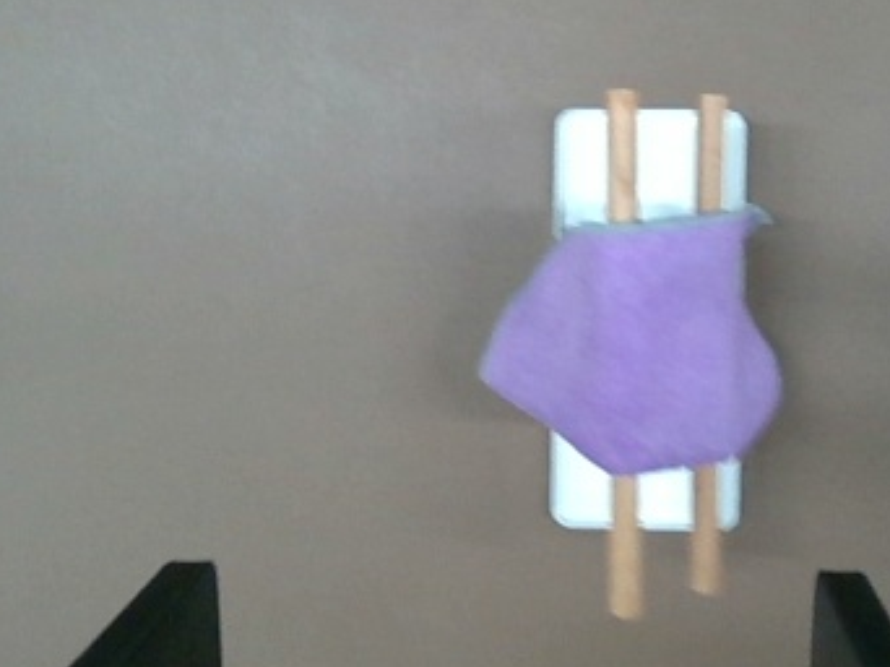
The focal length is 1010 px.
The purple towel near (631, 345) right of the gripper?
Yes.
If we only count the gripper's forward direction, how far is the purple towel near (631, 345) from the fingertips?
About 282 millimetres along the axis.
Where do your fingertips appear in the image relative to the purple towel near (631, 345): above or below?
The fingertips appear below the purple towel near (631, 345) in the image.
